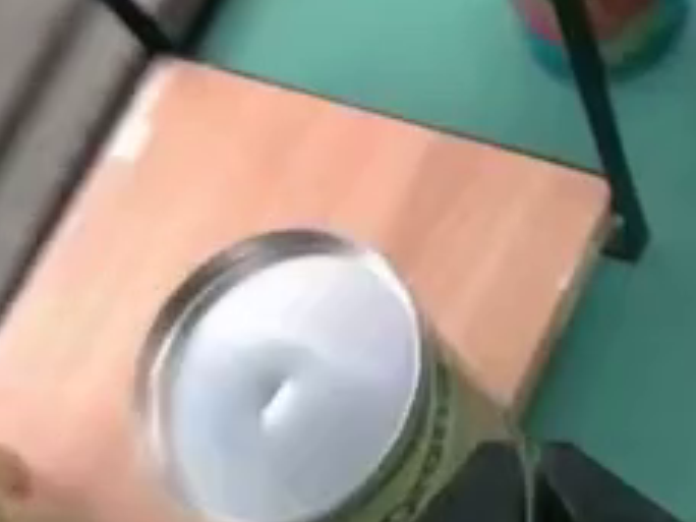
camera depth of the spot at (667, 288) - 329 millimeters.
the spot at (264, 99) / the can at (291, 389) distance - 188 millimeters.
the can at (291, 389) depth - 208 millimeters.
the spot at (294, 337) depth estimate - 214 millimeters.
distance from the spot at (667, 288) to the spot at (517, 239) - 60 millimeters.
